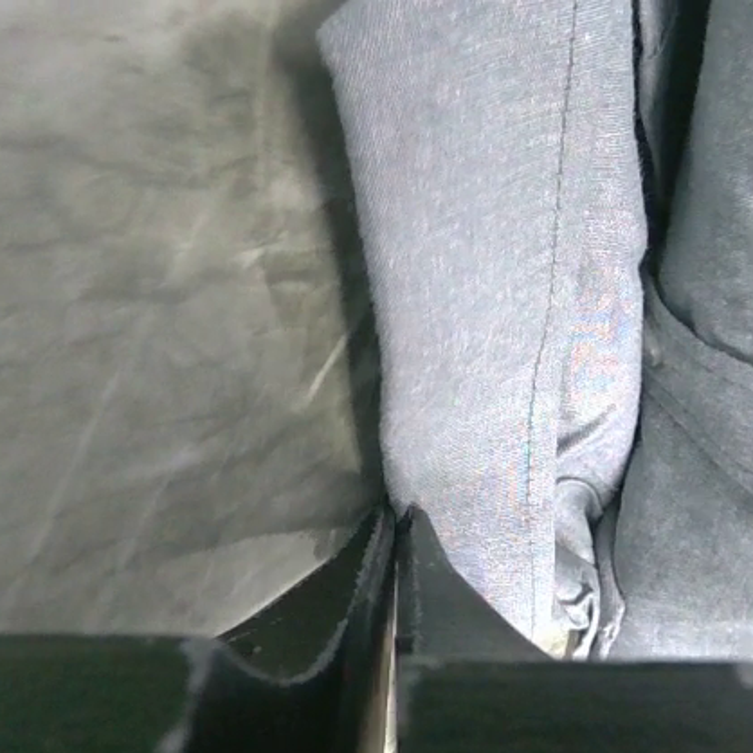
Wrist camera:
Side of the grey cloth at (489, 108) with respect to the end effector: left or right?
Confirmed: right.
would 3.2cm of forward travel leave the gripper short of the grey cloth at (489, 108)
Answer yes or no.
no
